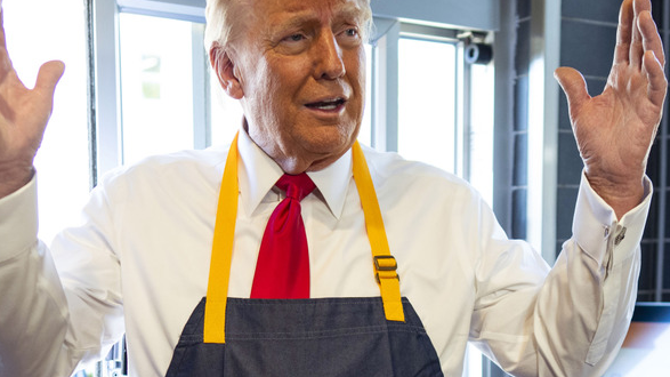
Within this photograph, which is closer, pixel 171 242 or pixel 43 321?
pixel 43 321

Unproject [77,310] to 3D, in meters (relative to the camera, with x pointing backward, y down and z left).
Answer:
(-1.21, 0.19, 0.41)

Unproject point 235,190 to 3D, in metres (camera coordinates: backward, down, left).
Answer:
(-1.38, 0.00, 0.18)

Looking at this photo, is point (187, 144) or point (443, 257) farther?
point (187, 144)

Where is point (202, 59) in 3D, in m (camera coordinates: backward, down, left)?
(-1.99, -0.34, 0.35)

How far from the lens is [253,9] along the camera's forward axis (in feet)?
4.29

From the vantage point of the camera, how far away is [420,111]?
2.39 metres

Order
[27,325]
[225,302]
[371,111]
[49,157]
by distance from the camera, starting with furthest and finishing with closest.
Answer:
1. [371,111]
2. [49,157]
3. [225,302]
4. [27,325]

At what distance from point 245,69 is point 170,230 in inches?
12.4

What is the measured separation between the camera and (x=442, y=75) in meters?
2.42

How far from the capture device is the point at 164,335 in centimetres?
127

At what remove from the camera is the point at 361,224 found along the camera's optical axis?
1.40m

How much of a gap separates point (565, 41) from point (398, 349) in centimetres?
137

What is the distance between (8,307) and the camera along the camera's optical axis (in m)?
1.02

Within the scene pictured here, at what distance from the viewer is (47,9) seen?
5.84ft

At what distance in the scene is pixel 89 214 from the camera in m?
1.32

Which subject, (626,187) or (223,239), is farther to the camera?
(223,239)

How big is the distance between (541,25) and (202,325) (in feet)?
4.82

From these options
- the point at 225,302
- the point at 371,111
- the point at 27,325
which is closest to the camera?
the point at 27,325

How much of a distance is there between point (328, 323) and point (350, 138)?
0.31 m

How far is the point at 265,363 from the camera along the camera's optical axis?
47.8 inches

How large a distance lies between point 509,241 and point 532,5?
111 cm

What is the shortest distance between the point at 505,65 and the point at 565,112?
9.0 inches
